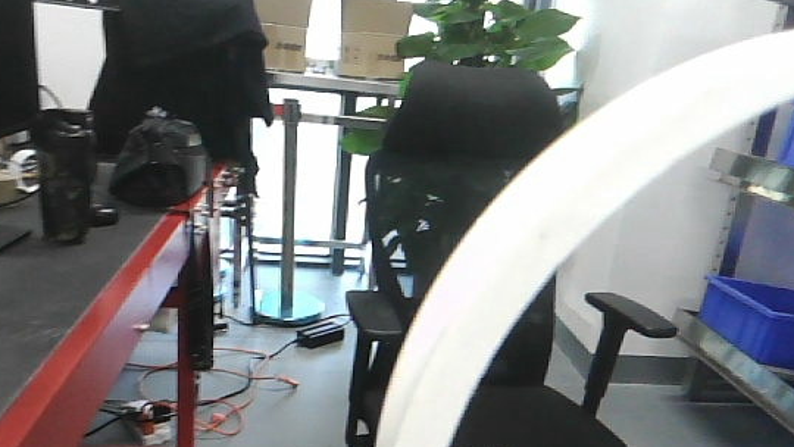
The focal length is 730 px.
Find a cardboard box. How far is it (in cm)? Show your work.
Location: (377, 24)
Opposite edges: (342, 36), (397, 39)
Size in the image = √((397 - 342)² + (39 - 36)²) = 55 px
Real size ≈ 19.7 cm
Distance = focal length × real size / size in the image = 730 × 19.7 / 55 = 261.5 cm
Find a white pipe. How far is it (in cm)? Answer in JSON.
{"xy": [618, 149], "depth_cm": 8.3}
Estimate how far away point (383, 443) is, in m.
0.10
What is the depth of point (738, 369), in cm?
209.2
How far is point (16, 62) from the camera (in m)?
1.28
